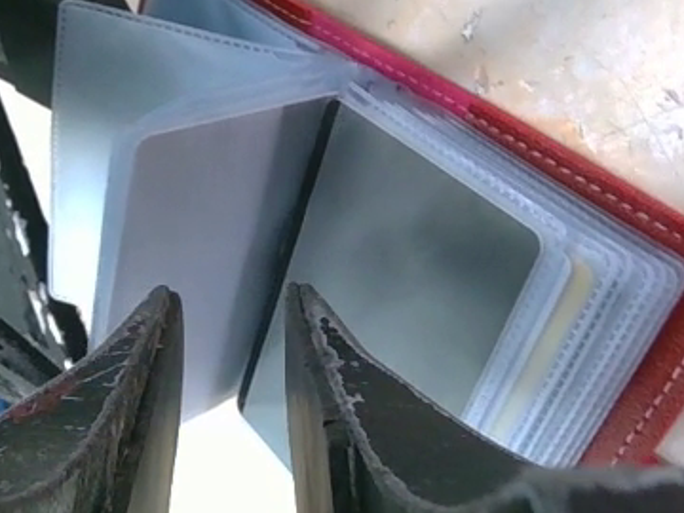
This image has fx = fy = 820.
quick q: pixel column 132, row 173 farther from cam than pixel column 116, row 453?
Yes

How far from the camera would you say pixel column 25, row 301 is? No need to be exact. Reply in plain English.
About 30 centimeters from the camera.

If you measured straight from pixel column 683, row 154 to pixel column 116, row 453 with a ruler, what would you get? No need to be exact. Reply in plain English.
It comes to 10 centimeters.

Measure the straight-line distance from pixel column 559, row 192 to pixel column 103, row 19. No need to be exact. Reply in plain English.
Around 10 centimeters, point to point.

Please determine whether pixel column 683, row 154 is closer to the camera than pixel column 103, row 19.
Yes

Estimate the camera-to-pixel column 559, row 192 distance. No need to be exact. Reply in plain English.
Roughly 14 centimeters from the viewpoint.

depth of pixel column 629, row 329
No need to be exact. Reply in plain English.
About 14 centimeters from the camera.

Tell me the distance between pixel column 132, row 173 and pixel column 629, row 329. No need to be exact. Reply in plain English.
I'd say 9 centimeters.

